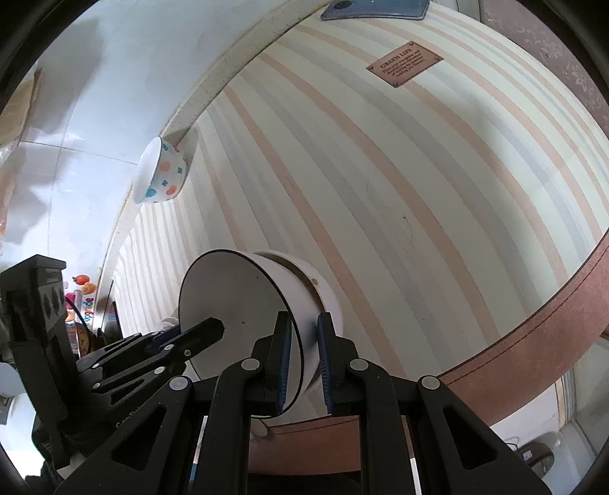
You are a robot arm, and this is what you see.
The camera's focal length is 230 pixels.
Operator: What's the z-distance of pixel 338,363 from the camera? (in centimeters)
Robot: 7.8 centimeters.
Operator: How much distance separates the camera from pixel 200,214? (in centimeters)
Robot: 30.1 centimeters.
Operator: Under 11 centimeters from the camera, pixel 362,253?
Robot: No.
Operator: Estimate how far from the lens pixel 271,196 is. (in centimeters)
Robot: 23.7 centimeters.
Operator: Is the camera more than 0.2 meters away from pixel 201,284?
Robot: No.
